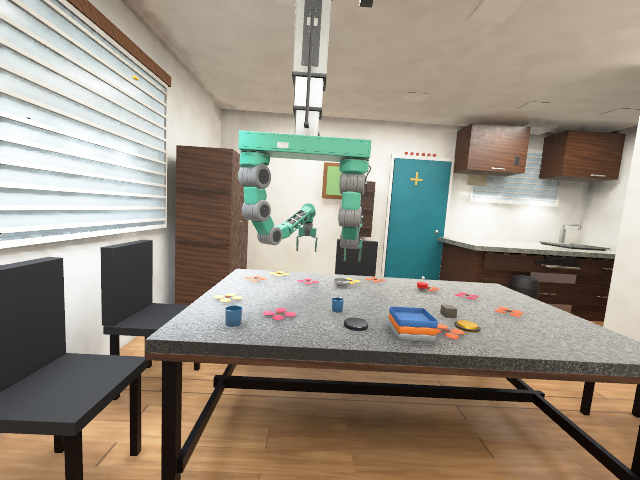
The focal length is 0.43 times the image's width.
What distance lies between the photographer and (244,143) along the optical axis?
1.287m

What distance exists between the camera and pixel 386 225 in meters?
4.688

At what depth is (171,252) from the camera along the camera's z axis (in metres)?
3.184

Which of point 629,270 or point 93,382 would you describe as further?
point 629,270

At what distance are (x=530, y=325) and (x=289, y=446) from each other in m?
1.378

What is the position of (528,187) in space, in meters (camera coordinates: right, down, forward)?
(3.365, -0.847, 4.691)

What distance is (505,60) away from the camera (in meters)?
2.652

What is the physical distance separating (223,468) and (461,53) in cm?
345.1

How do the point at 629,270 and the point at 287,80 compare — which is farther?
the point at 287,80

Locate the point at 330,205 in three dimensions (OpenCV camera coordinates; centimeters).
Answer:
(17.0, -56.0, 471.6)

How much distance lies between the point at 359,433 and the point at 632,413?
6.284 ft

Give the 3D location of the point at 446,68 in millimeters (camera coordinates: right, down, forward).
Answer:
(1246, -1689, 2862)

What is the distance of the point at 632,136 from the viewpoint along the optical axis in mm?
4147

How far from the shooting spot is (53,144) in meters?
1.648

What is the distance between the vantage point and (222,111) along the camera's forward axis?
14.857 feet

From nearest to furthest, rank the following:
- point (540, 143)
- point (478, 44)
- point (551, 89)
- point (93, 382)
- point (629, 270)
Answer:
point (93, 382) < point (478, 44) < point (629, 270) < point (551, 89) < point (540, 143)

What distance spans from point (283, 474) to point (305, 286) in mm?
963

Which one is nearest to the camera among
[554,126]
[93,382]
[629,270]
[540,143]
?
[93,382]

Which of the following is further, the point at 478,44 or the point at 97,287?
the point at 478,44

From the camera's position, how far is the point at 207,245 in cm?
294.7

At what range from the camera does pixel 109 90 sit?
205.8 cm

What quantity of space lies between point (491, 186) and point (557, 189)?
1097 mm

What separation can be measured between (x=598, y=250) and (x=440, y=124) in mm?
2827
